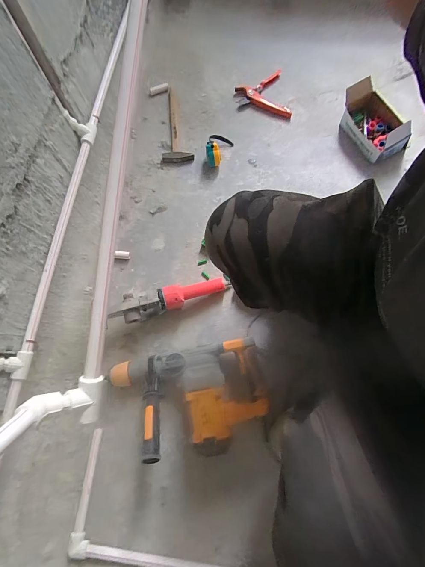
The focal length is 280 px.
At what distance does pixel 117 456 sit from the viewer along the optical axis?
26.35 inches

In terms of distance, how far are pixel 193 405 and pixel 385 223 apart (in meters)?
0.512

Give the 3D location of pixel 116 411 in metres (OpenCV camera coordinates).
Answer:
(-0.237, 0.319, 0.693)

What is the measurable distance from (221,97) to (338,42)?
1.525 ft

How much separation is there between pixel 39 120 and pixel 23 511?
0.833m

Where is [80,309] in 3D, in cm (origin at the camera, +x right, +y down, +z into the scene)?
(-35.5, 6.9, 74.9)

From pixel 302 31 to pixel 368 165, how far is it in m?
0.577

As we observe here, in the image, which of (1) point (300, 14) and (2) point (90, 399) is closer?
(2) point (90, 399)

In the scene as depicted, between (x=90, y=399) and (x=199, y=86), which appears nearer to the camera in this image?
(x=90, y=399)

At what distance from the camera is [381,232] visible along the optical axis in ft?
1.154

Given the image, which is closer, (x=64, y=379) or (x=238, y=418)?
(x=238, y=418)

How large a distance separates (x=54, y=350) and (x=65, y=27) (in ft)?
2.389

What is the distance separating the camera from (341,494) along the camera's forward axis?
0.257m

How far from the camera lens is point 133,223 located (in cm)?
83.0

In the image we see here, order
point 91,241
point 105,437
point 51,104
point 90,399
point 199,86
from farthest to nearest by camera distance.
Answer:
1. point 199,86
2. point 91,241
3. point 105,437
4. point 51,104
5. point 90,399

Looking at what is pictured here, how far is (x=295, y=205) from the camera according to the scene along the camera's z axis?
1.062 feet

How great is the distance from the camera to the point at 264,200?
12.73 inches

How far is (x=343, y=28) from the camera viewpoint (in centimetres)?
99.6

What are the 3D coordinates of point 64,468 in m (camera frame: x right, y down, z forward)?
(-0.349, 0.437, 0.661)

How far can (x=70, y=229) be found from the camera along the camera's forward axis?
2.360 ft

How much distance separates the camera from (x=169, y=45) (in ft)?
3.363

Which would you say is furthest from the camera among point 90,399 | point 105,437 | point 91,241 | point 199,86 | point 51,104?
point 199,86

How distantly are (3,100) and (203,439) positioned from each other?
0.739m
